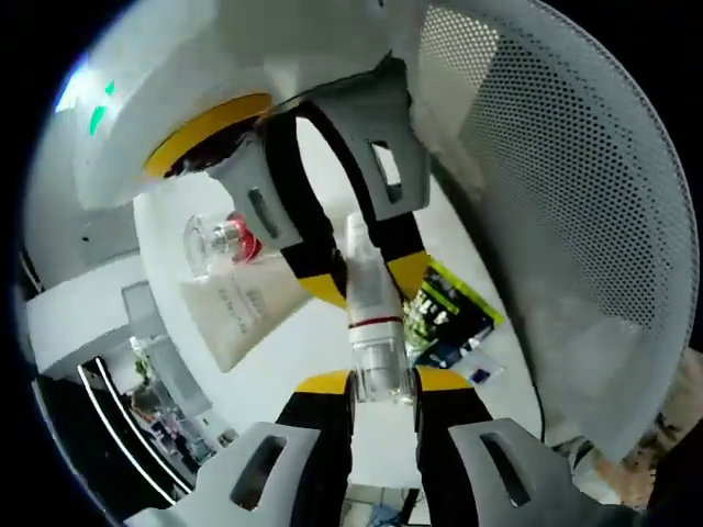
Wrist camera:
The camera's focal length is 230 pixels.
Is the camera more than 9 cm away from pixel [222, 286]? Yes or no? yes
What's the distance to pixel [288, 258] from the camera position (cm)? About 11.3 cm.
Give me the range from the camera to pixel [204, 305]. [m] Looks like 0.111 m.
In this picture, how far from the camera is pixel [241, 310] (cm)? Looks like 12.9 cm.
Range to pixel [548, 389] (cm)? It's roughly 21.3 cm from the lens.
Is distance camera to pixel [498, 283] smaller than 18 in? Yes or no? yes
